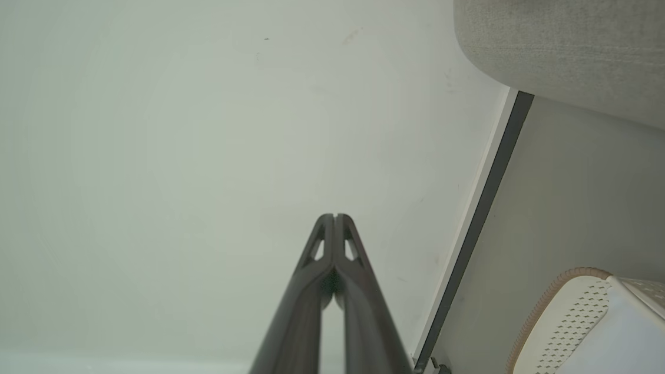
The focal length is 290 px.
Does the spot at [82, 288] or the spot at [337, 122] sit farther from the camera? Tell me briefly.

Farther: the spot at [82, 288]

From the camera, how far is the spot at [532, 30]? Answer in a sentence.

The spot at [532, 30] sits about 227 mm away.

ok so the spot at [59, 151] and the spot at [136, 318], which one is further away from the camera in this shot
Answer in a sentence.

The spot at [136, 318] is more distant.

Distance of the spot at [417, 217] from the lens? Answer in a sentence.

It's roughly 771 mm from the lens.

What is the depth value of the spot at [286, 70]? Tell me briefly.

Roughly 602 mm from the viewpoint.

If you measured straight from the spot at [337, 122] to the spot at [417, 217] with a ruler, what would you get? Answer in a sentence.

That's roughly 337 mm.

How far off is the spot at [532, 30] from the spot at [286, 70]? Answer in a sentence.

It comes to 468 mm.

